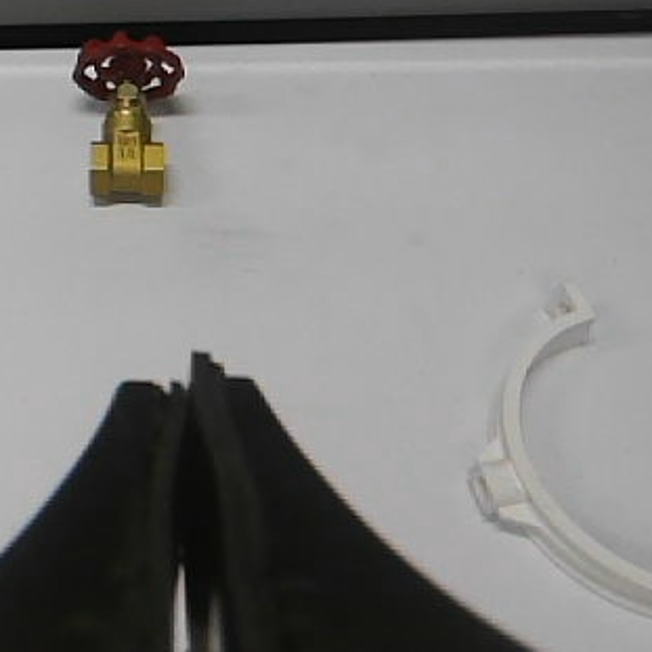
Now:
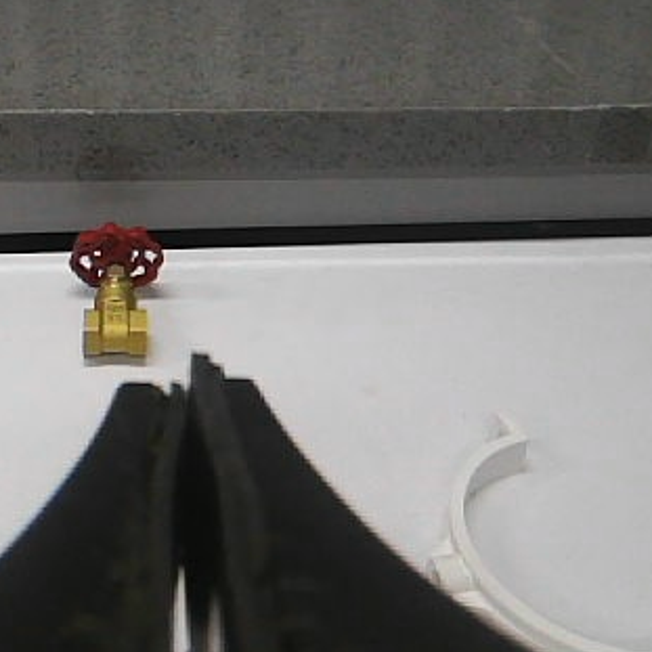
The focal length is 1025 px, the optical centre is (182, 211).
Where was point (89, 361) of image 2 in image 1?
[97, 201]
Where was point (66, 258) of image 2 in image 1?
[68, 64]
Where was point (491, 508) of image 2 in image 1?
[547, 389]
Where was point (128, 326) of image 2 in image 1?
[142, 163]
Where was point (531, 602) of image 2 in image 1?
[585, 509]
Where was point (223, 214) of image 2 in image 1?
[253, 6]
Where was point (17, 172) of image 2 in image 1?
out of view
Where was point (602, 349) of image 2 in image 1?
out of view
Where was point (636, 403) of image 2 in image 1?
out of view
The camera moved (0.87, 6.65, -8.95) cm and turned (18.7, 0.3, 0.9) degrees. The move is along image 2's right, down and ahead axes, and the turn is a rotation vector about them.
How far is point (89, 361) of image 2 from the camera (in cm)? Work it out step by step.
In image 1: (97, 201)
Lens distortion: small
Without the rotation = (97, 201) rotated by (-18.7, -0.3, -0.9) degrees = (90, 548)
Disparity in y = 548 − 361 = 187 px
Pixels from centre = 548 − 211 = 337 px
Depth = (focal length × move down − pixels from centre × move ahead) / disparity = (1025 × 6.65 − 337 × (-8.95)) / 187 = (6816.25 − (-3016.15)) / 187 = 9832.4 / 187 = 52.6 cm
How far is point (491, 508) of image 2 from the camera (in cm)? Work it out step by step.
In image 1: (547, 389)
Lens distortion: small
Without the rotation = (547, 389) rotated by (-18.7, -0.3, -0.9) degrees = (590, 761)
Disparity in y = 761 − 508 = 253 px
Pixels from centre = 761 − 211 = 550 px
Depth = (focal length × move down − pixels from centre × move ahead) / disparity = (1025 × 6.65 − 550 × (-8.95)) / 253 = (6816.25 − (-4922.5)) / 253 = 11738.75 / 253 = 46.4 cm
